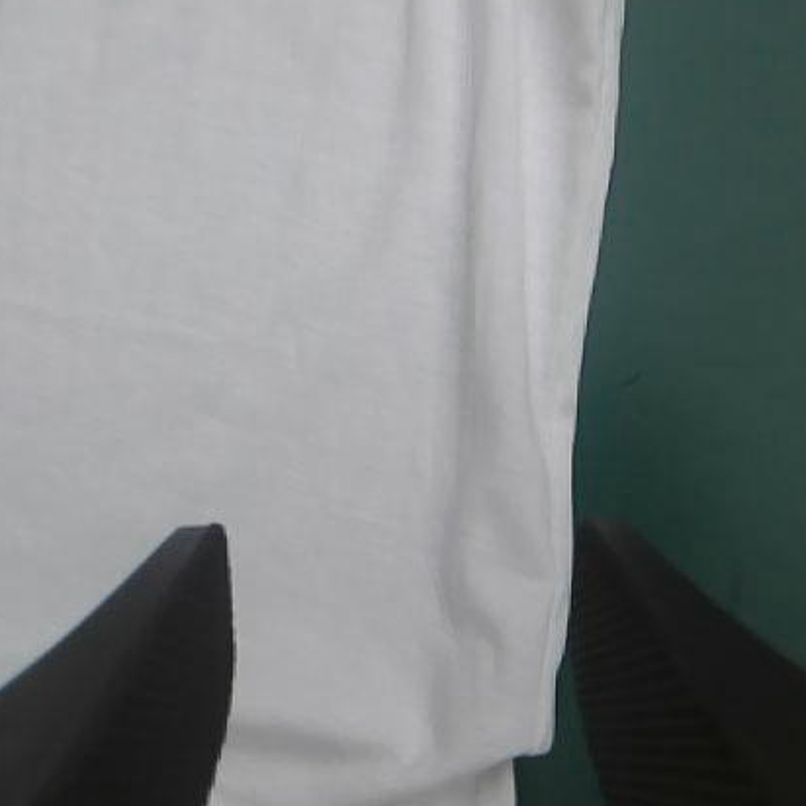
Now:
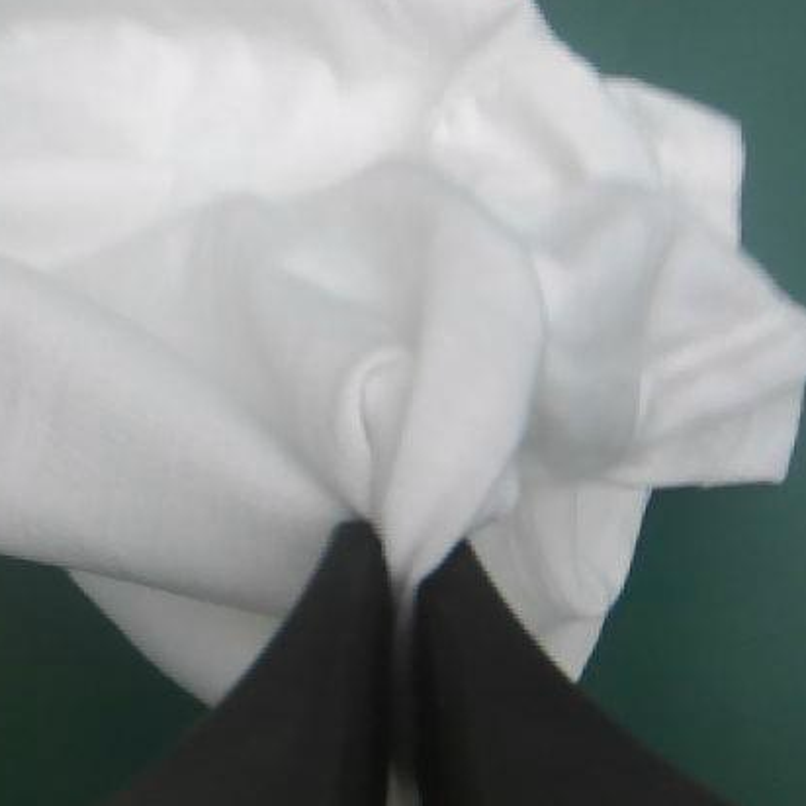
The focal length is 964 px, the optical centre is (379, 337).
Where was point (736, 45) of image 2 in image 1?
out of view
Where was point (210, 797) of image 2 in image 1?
on the gripper
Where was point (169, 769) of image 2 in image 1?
on the gripper
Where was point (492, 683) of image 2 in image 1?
on the gripper
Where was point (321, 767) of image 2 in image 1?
on the gripper
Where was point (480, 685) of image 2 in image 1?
on the gripper
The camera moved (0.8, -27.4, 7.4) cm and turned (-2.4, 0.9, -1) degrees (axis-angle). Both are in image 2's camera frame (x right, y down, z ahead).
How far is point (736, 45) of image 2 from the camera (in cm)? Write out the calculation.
In image 1: out of view, so can't triangulate
Estimated depth ≈ 22.5 cm
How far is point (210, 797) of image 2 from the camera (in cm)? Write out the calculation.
In image 1: it moves with the camera, so can't triangulate
Estimated depth ≈ 6.6 cm
